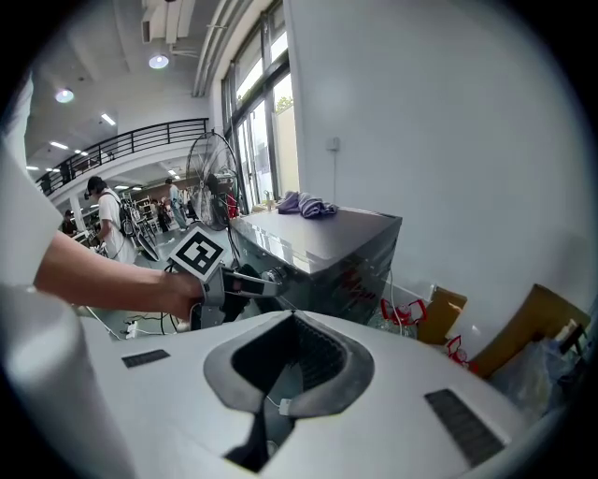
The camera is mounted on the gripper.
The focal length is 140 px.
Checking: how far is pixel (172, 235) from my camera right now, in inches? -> Roughly 127.0in.
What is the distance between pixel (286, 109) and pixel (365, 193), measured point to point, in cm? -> Just about 165.0cm.
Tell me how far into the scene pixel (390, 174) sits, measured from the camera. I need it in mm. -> Its depth is about 657mm.
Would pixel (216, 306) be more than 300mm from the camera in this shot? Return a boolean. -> false
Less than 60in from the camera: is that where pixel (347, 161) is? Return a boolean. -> true
